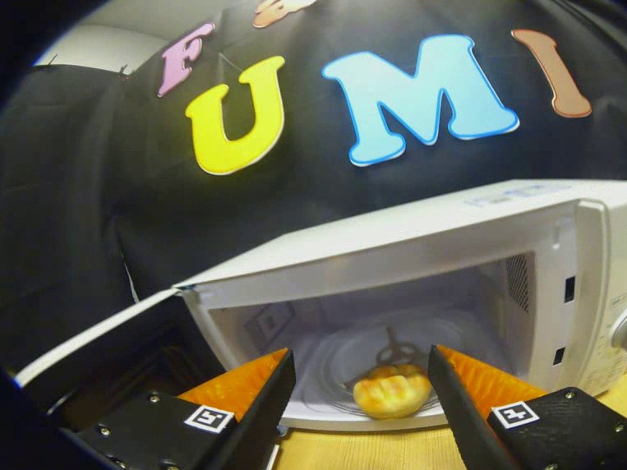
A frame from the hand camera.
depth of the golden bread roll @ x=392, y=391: 18.7 cm.
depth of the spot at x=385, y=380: 19.8 cm.
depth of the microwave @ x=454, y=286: 36.2 cm.
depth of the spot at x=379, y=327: 37.5 cm.
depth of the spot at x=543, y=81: 30.7 cm.
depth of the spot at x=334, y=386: 27.2 cm.
